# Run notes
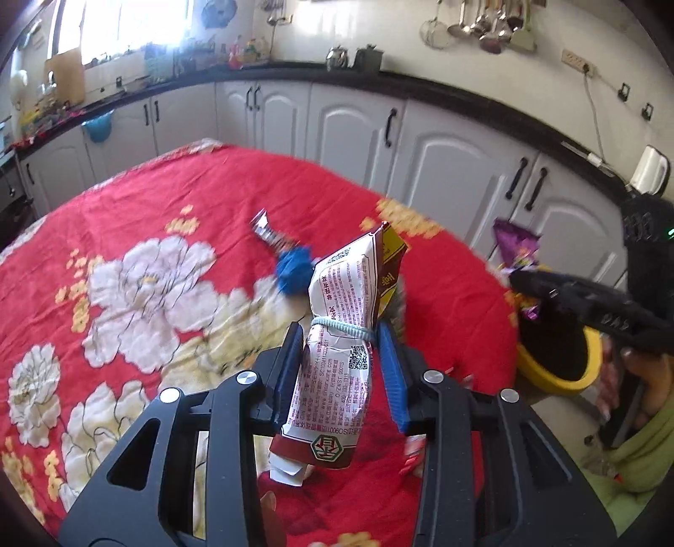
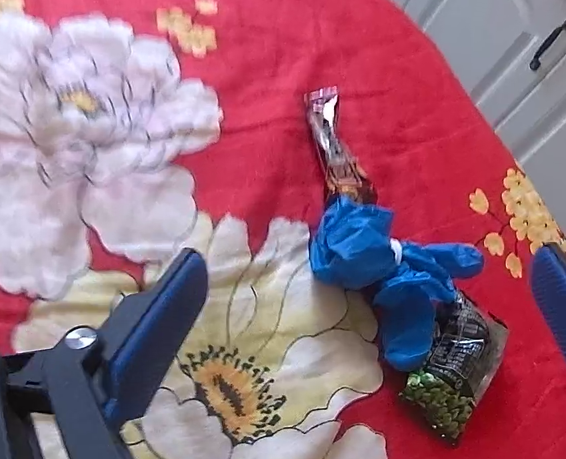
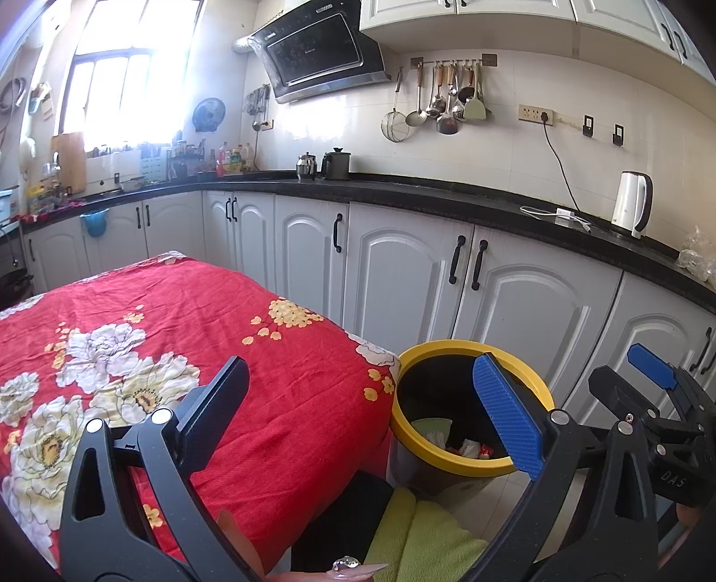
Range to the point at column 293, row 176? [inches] 56.3 inches.
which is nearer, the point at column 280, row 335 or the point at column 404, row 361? The point at column 280, row 335.
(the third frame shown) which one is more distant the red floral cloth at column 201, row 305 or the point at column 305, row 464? The red floral cloth at column 201, row 305.
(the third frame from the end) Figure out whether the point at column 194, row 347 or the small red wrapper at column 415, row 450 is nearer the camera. The small red wrapper at column 415, row 450.
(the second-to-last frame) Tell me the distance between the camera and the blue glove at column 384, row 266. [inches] 6.8 inches.
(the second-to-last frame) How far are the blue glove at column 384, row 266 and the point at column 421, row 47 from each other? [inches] 10.0 inches.
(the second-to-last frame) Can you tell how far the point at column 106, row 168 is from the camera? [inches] 6.9 inches.
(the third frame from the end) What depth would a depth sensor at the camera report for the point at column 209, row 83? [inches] 44.1 inches.
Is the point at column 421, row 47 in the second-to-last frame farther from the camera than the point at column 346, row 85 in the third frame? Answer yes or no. No.
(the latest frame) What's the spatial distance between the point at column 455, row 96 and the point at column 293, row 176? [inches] 37.4 inches.
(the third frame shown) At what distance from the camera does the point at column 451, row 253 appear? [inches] 26.6 inches.
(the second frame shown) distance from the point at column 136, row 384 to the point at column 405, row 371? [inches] 5.4 inches.
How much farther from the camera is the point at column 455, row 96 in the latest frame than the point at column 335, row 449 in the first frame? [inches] 33.7 inches.
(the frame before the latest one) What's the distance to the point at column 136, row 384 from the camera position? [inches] 3.2 inches.
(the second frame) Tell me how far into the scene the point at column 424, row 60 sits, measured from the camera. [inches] 12.8 inches.
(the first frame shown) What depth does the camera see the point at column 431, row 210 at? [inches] 29.7 inches.
